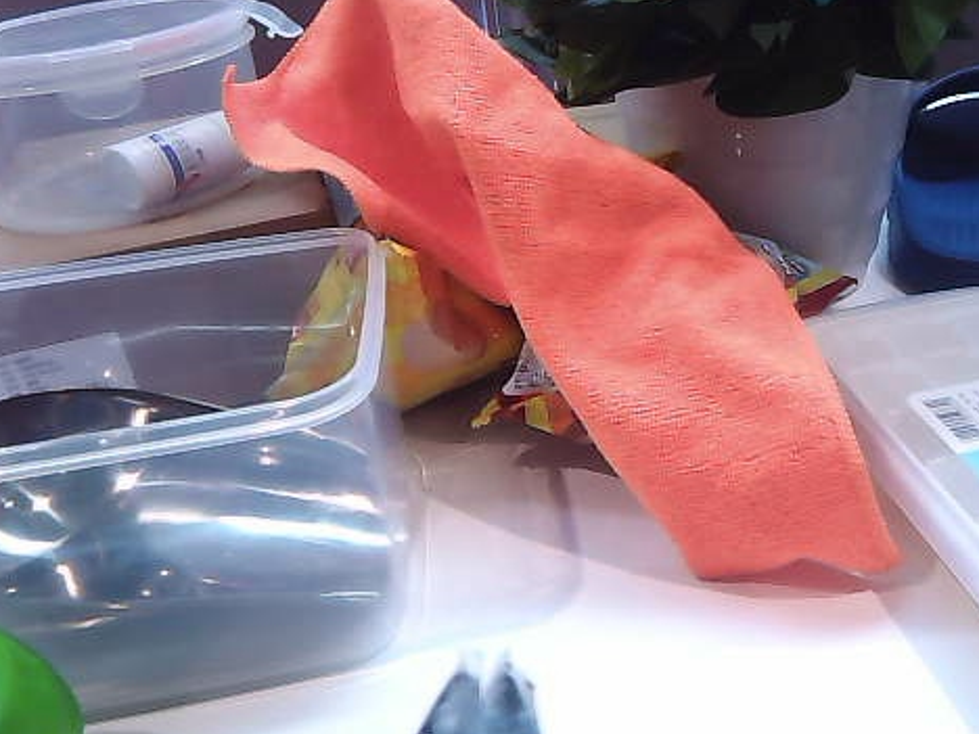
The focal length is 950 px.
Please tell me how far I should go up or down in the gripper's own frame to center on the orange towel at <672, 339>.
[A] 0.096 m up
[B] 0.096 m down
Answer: B
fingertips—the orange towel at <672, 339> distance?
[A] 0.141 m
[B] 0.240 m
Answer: B
